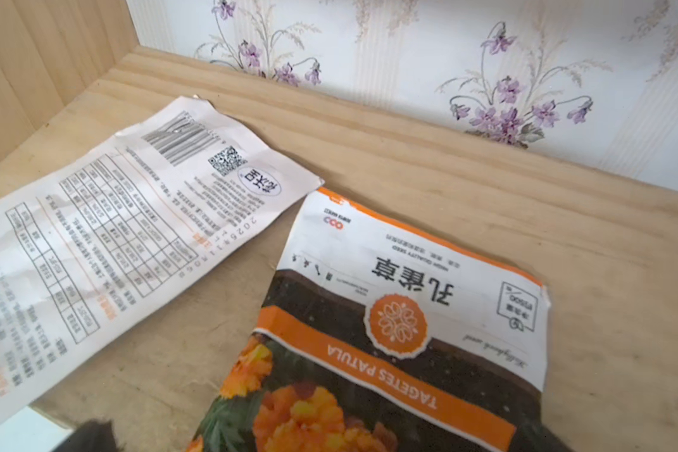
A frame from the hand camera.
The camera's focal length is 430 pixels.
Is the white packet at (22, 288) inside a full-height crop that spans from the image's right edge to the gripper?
no
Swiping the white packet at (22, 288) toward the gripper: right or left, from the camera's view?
right
